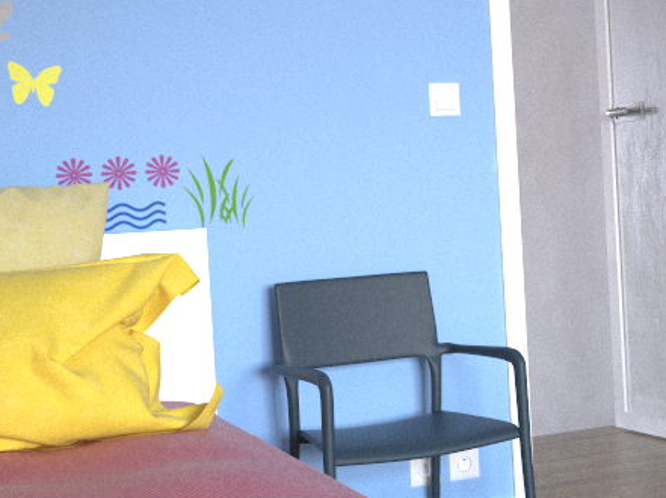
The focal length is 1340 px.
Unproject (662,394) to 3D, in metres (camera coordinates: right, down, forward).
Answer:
(1.09, 0.48, 4.34)

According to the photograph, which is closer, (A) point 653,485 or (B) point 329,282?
(B) point 329,282

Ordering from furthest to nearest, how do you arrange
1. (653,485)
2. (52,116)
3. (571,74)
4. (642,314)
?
1. (571,74)
2. (642,314)
3. (653,485)
4. (52,116)

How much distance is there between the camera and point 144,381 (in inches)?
94.9

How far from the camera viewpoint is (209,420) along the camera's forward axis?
8.00 ft

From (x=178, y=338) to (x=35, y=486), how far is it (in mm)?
1011

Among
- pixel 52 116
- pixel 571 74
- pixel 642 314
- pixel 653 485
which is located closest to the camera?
pixel 52 116

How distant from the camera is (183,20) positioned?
3072 millimetres

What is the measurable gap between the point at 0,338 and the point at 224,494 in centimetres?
58

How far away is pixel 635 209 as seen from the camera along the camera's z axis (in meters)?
4.41

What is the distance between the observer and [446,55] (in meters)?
3.28

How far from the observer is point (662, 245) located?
4.29m

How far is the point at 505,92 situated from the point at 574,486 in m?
1.18

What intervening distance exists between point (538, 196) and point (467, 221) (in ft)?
7.09

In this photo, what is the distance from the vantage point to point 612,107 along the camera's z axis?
14.7 feet

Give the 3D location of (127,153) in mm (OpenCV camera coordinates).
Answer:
(-454, -214, 3039)

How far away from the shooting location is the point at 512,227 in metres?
3.34

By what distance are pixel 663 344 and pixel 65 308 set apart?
2.51m

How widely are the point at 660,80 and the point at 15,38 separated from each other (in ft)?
7.07

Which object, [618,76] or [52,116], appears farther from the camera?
[618,76]

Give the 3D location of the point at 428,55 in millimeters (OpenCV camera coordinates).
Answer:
(234, -476, 3268)

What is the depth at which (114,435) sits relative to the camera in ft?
7.65

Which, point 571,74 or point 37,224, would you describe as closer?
point 37,224
